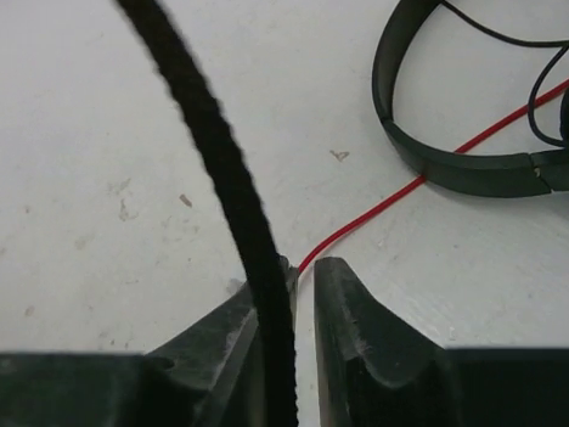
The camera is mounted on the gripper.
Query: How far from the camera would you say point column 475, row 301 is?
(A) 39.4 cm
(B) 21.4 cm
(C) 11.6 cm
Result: B
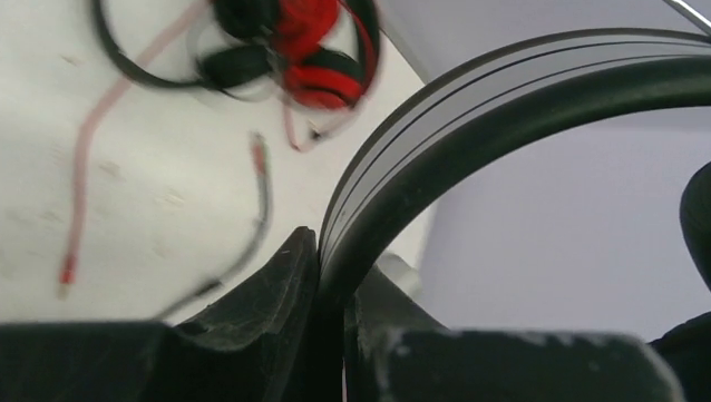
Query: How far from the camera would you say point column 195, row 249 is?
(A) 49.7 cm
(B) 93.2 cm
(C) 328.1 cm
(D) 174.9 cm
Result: A
